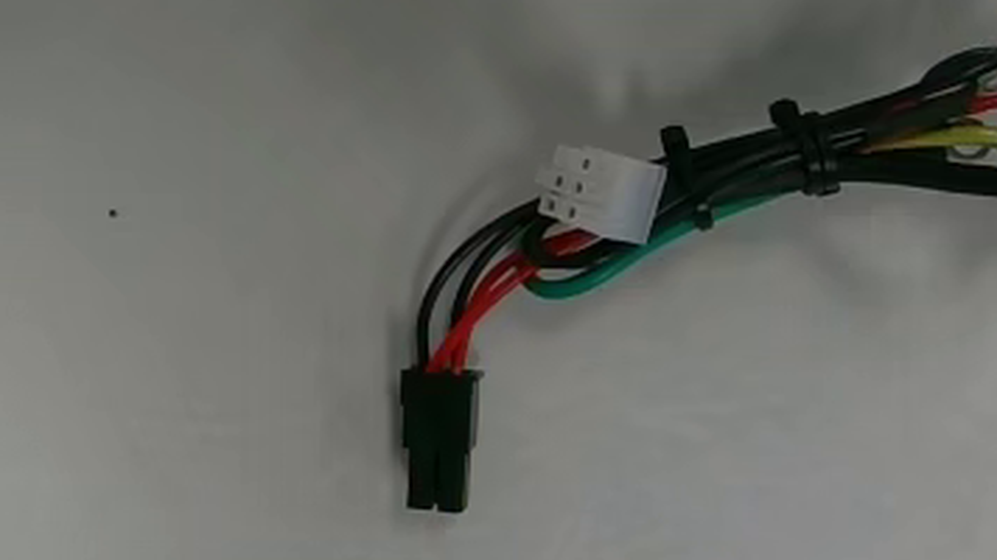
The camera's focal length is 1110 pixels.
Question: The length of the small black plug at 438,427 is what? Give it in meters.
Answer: 0.025

